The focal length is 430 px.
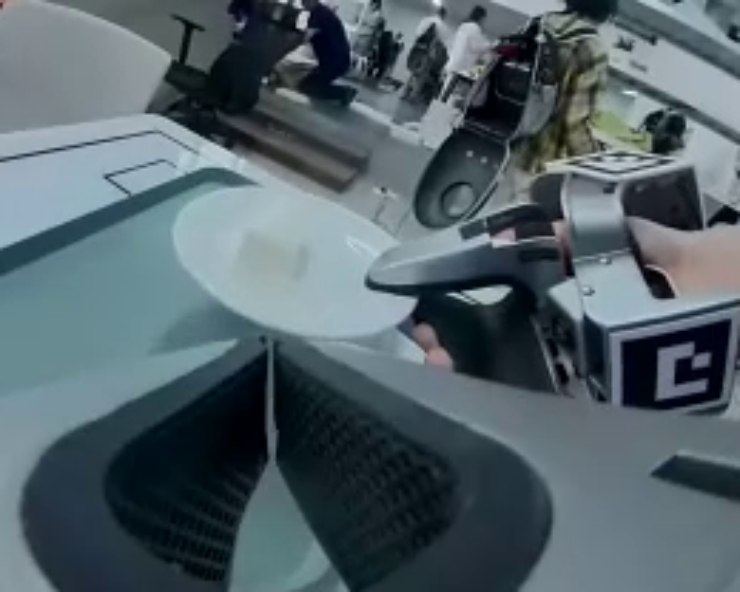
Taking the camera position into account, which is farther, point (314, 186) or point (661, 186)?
point (314, 186)

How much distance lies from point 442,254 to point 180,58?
2.654m

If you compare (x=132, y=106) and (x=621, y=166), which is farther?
(x=132, y=106)

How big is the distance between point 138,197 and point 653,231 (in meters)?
0.363

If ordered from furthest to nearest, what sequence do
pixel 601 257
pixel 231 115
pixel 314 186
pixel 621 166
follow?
pixel 314 186 > pixel 231 115 > pixel 621 166 > pixel 601 257

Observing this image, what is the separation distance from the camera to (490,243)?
0.233m

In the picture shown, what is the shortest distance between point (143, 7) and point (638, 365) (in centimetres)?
304.1

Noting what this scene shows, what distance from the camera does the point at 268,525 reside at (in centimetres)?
20.7

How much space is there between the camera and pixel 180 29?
2404 millimetres

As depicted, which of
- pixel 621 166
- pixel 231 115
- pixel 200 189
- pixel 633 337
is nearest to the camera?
pixel 633 337

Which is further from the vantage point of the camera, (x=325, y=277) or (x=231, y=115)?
(x=231, y=115)

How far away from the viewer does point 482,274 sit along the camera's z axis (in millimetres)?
237

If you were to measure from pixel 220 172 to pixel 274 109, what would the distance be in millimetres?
2776

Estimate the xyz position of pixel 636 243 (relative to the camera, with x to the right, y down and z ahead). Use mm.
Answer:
(127, -17, 201)

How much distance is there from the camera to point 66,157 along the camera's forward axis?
343 mm

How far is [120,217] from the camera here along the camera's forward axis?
1.036ft

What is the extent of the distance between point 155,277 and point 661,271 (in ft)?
1.010

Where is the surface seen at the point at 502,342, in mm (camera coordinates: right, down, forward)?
(67, 25, 232)

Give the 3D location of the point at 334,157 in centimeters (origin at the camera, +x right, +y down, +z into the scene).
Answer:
(-22.9, -94.2, 289.5)

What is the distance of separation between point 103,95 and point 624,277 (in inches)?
30.84

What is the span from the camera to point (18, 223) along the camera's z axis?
0.832ft

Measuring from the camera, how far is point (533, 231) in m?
0.231

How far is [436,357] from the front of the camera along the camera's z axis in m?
0.248
